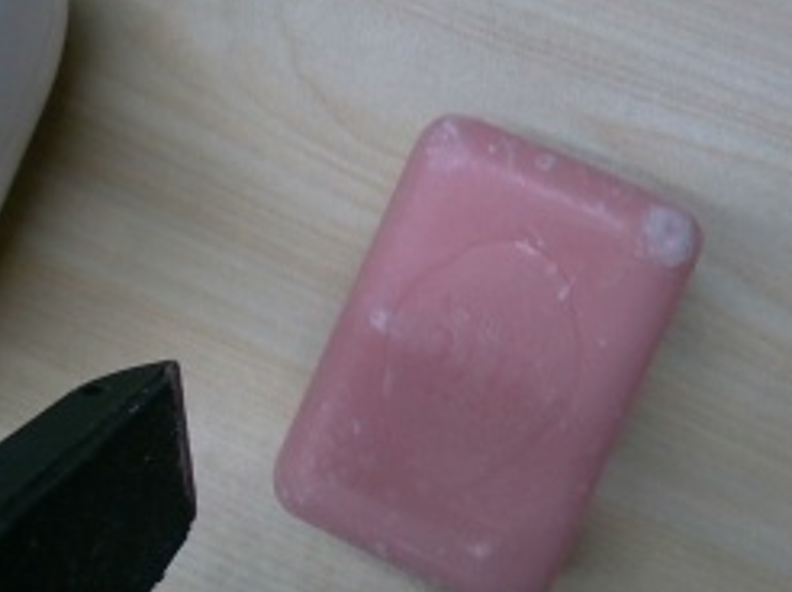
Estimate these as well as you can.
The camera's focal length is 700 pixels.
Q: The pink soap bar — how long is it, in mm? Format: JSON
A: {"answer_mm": 74}
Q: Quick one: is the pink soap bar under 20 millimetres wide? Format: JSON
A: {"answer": false}
